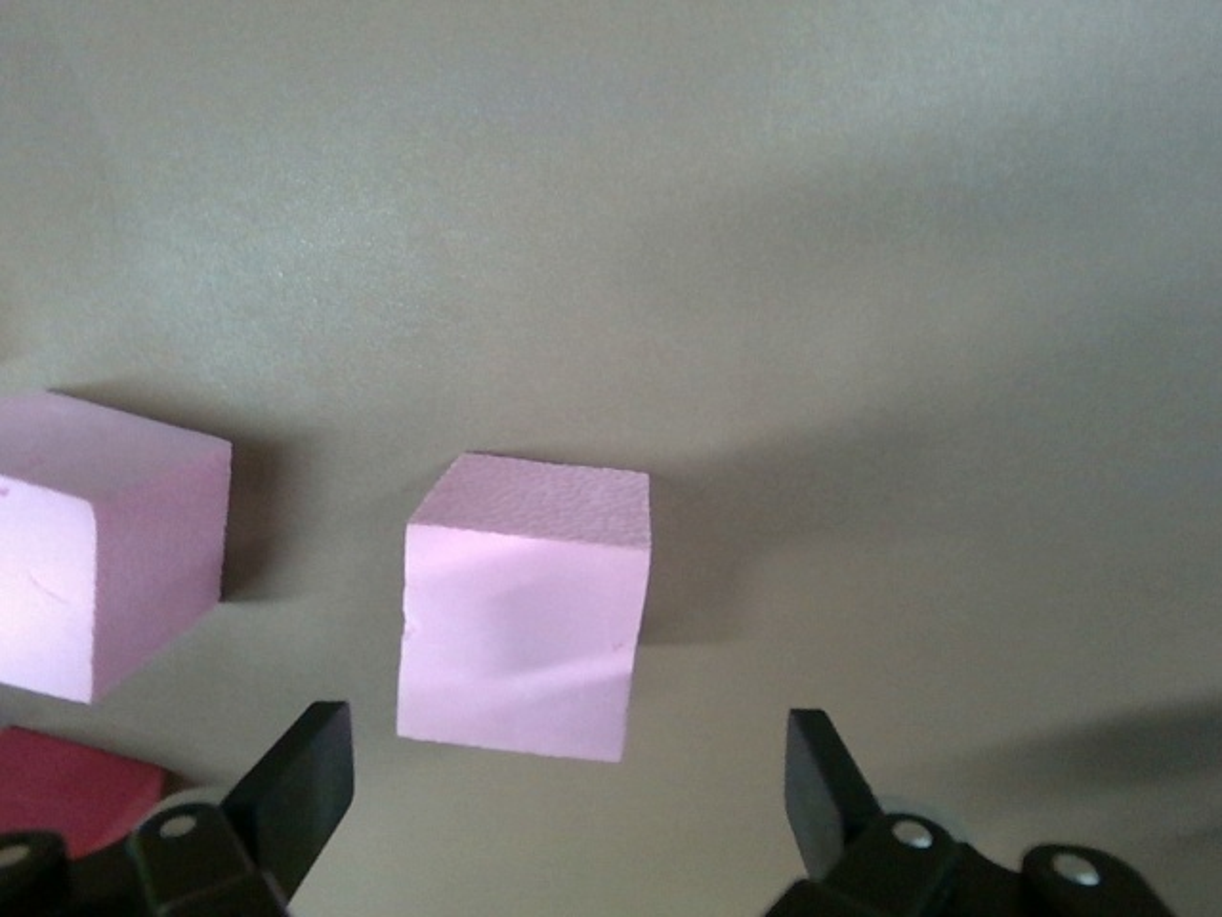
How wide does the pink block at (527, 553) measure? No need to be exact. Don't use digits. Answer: Six centimetres.
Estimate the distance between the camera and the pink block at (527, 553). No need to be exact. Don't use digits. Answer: Eighteen centimetres.
